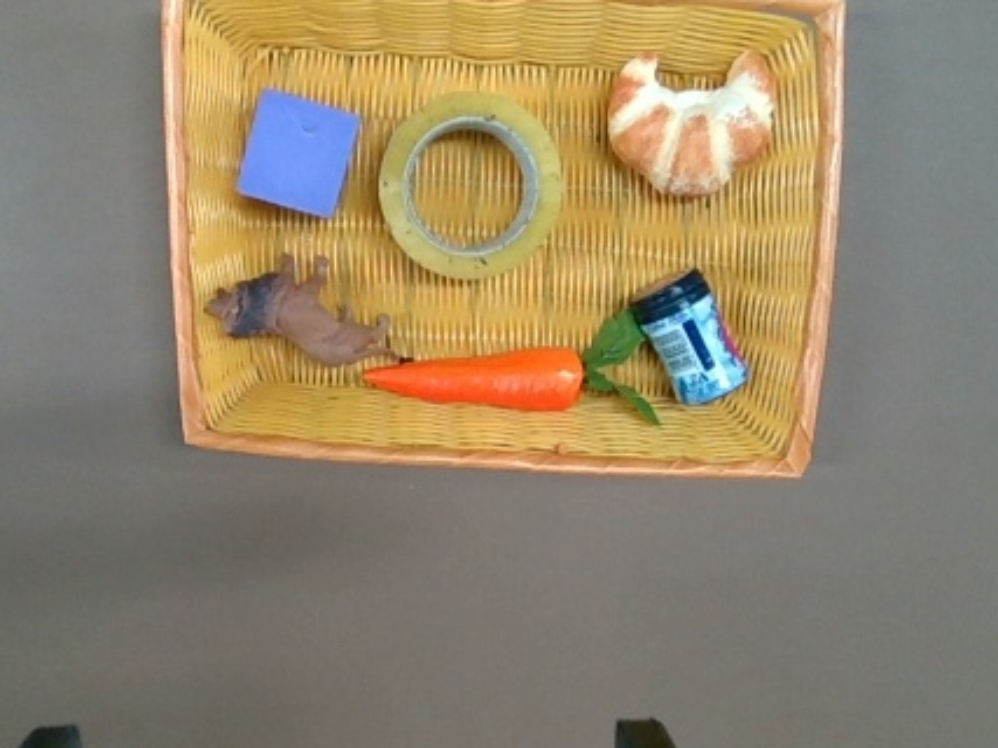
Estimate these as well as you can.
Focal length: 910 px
**Question:** When pixel columns are numbered from the right, which object has the smaller column index, the carrot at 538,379 or the purple cube at 300,146?
A. the purple cube
B. the carrot
**Answer:** B

**Question:** Is the brown toy animal's center x pixel coordinate greater than the carrot's?
A. yes
B. no
**Answer:** B

**Question:** Panning which way, right or left, would be a mistake if you want the purple cube at 300,146 centred in the shot?
A. left
B. right
**Answer:** B

**Question:** In a mirror-image copy of this picture, where would the tape be relative to the brown toy animal: right or left?
A. left
B. right
**Answer:** A

**Question:** If the gripper's lateral error is its position minus the tape's, with leftward positive in the camera view, is that error positive or negative?
A. negative
B. positive
**Answer:** B

**Question:** If this image were a map with north pointing down, which of the tape or the carrot would lie further north?
A. the carrot
B. the tape
**Answer:** A

